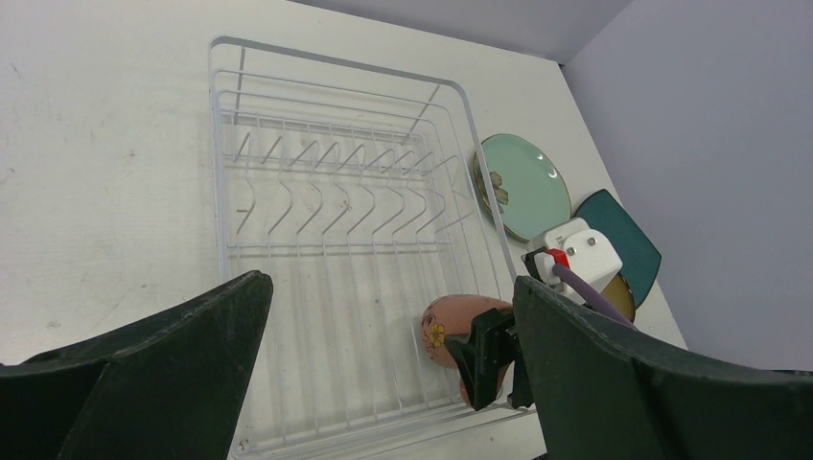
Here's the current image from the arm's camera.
The off-center distance of the mug located at column 449, row 325 from the gripper centerline is 4.8 centimeters right.
